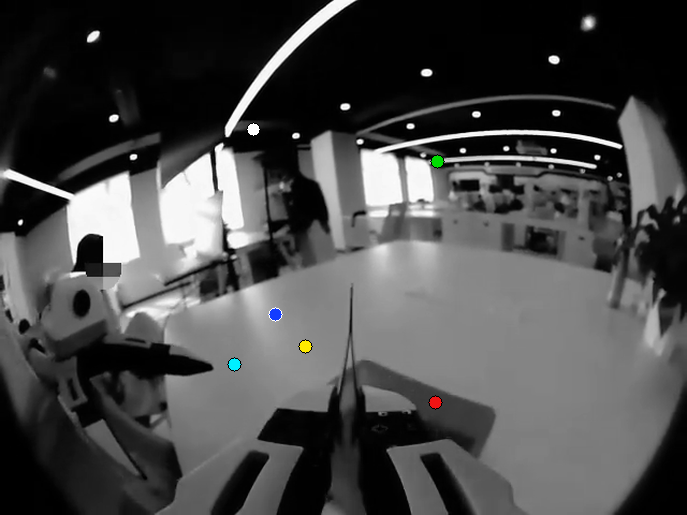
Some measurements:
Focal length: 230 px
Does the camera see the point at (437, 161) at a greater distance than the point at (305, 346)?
yes
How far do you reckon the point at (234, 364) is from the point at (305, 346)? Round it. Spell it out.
thirteen centimetres
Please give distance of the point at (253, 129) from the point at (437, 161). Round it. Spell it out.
four hundred nineteen centimetres
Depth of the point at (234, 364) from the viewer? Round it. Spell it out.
thirty-four centimetres
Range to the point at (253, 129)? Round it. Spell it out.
three hundred five centimetres
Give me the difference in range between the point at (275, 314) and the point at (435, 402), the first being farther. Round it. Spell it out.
thirty-two centimetres
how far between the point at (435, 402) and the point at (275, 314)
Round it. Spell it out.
forty-one centimetres
